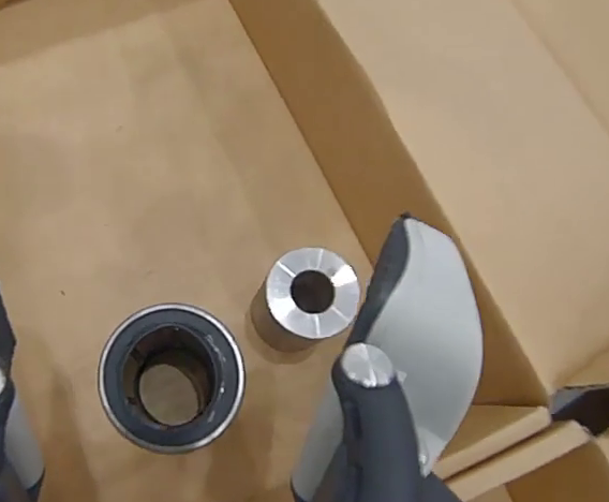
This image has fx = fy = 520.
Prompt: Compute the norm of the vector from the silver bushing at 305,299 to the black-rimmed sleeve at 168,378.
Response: approx 7.3 cm

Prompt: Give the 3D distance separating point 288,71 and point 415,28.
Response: About 6.7 cm, straight-line.

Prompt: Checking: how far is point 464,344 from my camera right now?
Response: Maybe 9.8 cm.

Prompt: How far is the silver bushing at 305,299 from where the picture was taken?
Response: I'd estimate 22.1 cm.

